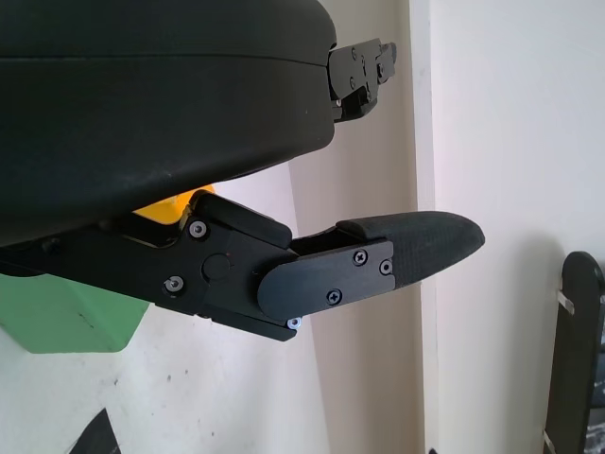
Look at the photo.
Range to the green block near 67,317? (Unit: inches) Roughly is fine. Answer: Roughly 6 inches.
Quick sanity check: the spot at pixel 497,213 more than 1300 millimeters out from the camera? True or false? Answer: False.
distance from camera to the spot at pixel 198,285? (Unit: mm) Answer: Roughly 81 millimeters.
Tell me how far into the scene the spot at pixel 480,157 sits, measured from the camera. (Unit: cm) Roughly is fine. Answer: Roughly 63 centimeters.
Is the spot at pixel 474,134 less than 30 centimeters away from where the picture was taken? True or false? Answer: False.
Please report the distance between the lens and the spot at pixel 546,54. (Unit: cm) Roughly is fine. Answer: Roughly 58 centimeters.
